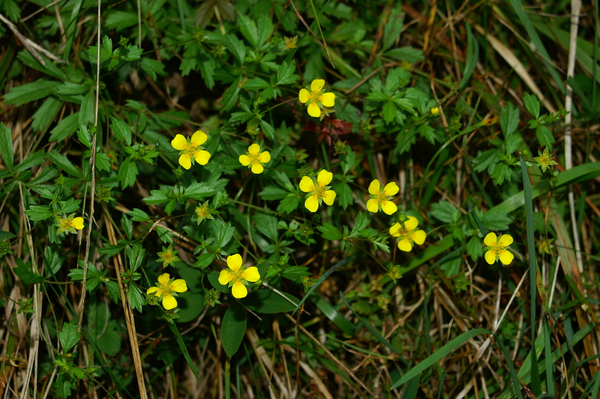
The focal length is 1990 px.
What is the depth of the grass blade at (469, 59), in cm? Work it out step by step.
Opposite edges: (468, 22), (460, 89)
Real size ≈ 1.8 cm
Apparent size = √((468 − 460)² + (89 − 22)²) = 67 px
Distance from the camera = focal length × real size ÷ apparent size = 1990 × 1.8 ÷ 67 = 53.5 cm
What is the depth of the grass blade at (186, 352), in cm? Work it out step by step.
Opposite edges: (170, 323), (200, 382)
Real size ≈ 1.9 cm
Apparent size = √((200 − 170)² + (382 − 323)²) = 66 px
Distance from the camera = focal length × real size ÷ apparent size = 1990 × 1.9 ÷ 66 = 57.3 cm
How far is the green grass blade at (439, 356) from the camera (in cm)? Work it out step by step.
Opposite edges: (392, 386), (488, 329)
Real size ≈ 3.1 cm
Apparent size = √((488 − 392)² + (386 − 329)²) = 112 px
Distance from the camera = focal length × real size ÷ apparent size = 1990 × 3.1 ÷ 112 = 55.1 cm
